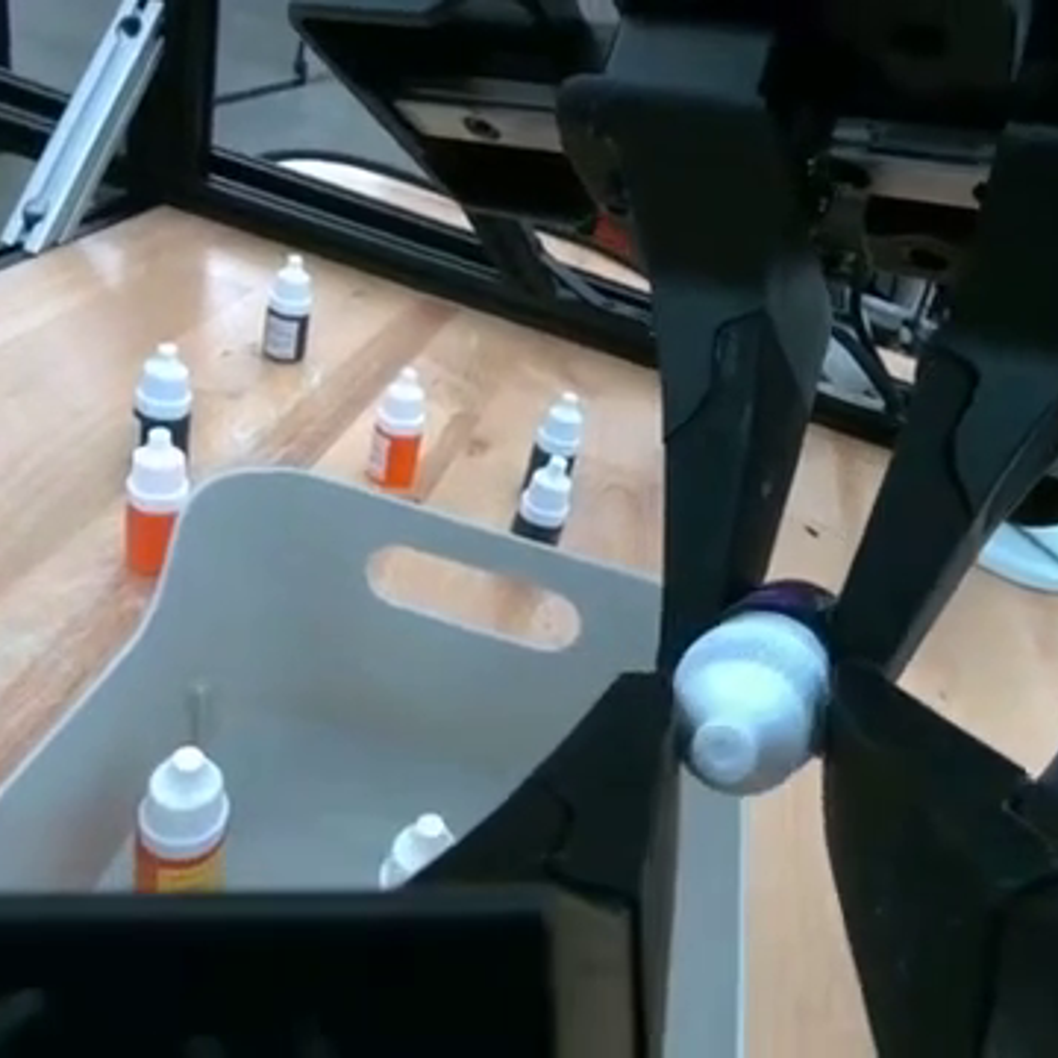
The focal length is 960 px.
Would moving the small food coloring bottle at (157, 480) left or right bring it to the horizontal centre of the image?
Answer:
right
Tell me: right or left, which way does the white cap at (183, 806) have to move to be centred across the width of the photo?
Answer:
right
Starting from the white cap at (183, 806), which way in the image do you go to reach the small food coloring bottle: up or down?
Answer:
up
